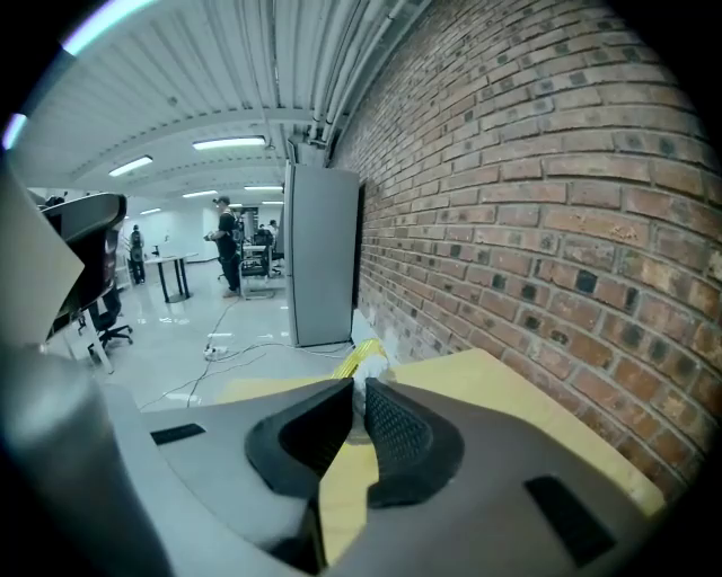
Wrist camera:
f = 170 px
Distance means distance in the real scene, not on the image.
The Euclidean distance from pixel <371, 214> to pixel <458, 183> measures 0.766 m.
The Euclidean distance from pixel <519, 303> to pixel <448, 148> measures 0.574 m.
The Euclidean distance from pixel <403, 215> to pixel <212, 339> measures 2.011 m.
